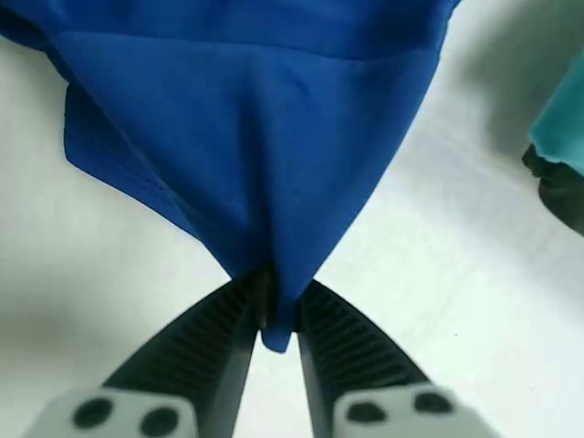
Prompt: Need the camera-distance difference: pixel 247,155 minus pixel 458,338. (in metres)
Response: -0.058

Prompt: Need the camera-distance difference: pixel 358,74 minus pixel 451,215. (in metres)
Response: -0.027

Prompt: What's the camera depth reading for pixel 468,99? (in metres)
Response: 0.193

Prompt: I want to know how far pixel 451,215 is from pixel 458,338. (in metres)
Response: 0.066

